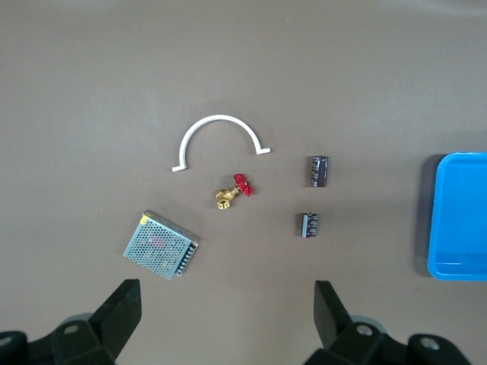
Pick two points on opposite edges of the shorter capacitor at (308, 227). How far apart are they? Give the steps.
Real span ≈ 5.1 cm
Endpoints: (308, 238), (310, 212)
Apparent span = √((310 − 308)² + (238 − 212)²) = 26 px
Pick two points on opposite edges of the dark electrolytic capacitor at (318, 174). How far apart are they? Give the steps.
Real span ≈ 6.1 cm
Endpoints: (318, 187), (320, 155)
Apparent span = √((320 − 318)² + (187 − 155)²) = 32 px
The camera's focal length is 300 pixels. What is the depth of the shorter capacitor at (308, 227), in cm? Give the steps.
Distance = focal length × real span ÷ apparent span = 300 × 5.1 ÷ 26 = 58.8 cm
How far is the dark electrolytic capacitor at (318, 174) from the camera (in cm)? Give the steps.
Distance = focal length × real span ÷ apparent span = 300 × 6.1 ÷ 32 = 57.2 cm
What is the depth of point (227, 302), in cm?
65.0
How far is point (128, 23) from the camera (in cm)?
57.5
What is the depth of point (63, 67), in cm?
58.7
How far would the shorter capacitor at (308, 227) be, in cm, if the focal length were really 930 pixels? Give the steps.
Distance = focal length × real span ÷ apparent span = 930 × 5.1 ÷ 26 = 182.4 cm
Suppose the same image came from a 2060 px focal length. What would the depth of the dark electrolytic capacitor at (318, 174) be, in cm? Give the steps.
Distance = focal length × real span ÷ apparent span = 2060 × 6.1 ÷ 32 = 392.7 cm
